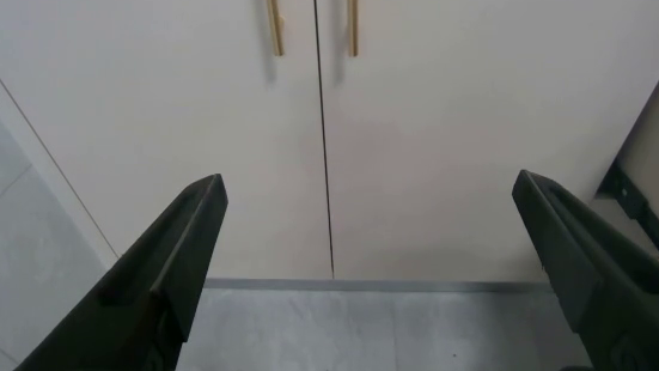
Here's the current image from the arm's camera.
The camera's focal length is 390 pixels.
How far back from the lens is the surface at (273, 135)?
approx. 21.5 inches

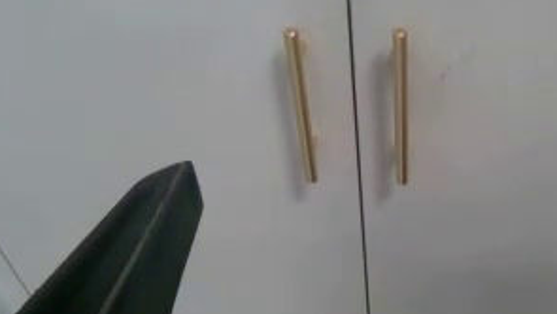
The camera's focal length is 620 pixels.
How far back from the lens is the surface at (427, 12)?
approx. 18.4 inches

